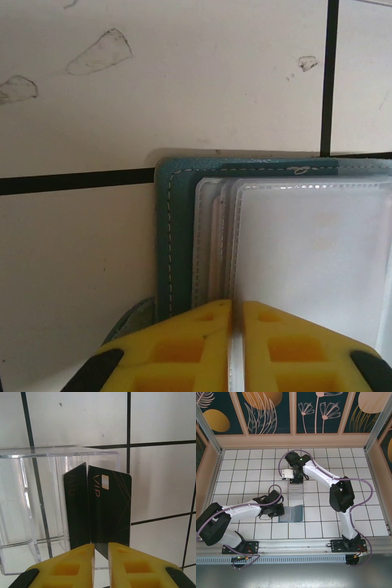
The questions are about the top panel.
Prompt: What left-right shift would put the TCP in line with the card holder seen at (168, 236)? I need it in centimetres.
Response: Left by 1.9 cm

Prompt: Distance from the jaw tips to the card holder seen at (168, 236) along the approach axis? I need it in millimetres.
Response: Approximately 6 mm

